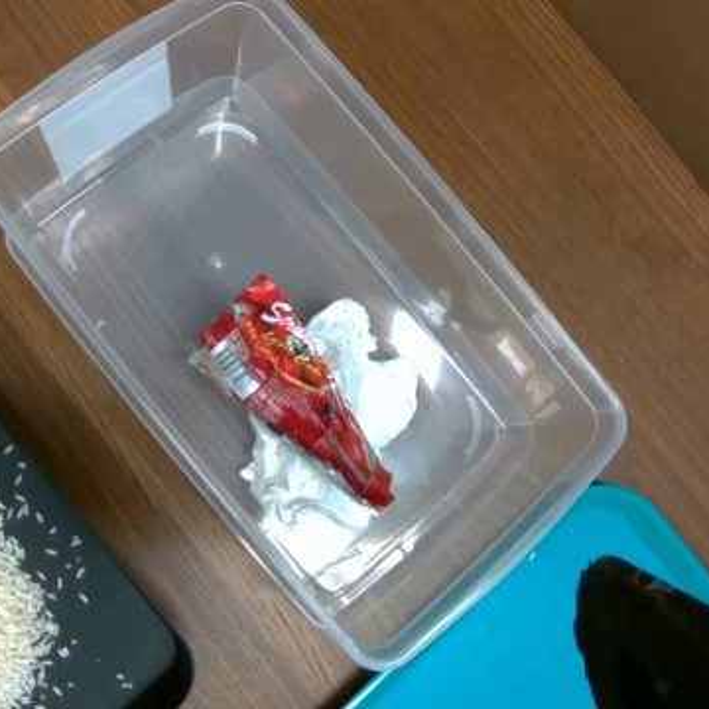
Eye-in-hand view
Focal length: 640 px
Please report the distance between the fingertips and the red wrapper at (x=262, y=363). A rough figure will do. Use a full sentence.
The red wrapper at (x=262, y=363) lies roughly 10 in from the fingertips.
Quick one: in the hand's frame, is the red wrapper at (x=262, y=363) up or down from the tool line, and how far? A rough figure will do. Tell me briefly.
Shift 3 in down.
